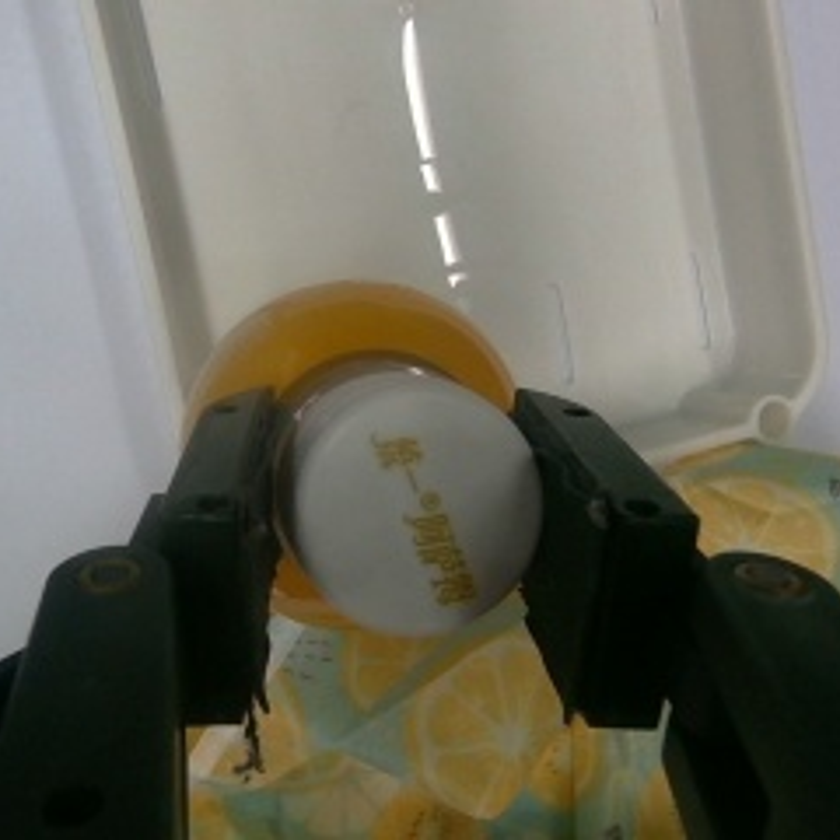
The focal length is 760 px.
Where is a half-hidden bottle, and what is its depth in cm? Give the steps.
Pixel: (411, 509)
Endpoints: (414, 365), (414, 635)
Apparent size = 635 - 365 = 270 px
Actual size ≈ 3.2 cm
Depth = focal length * actual size / apparent size = 760 * 3.2 / 270 = 9.0 cm
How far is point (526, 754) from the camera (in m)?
0.184
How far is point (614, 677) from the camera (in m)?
0.080
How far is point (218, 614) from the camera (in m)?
0.077
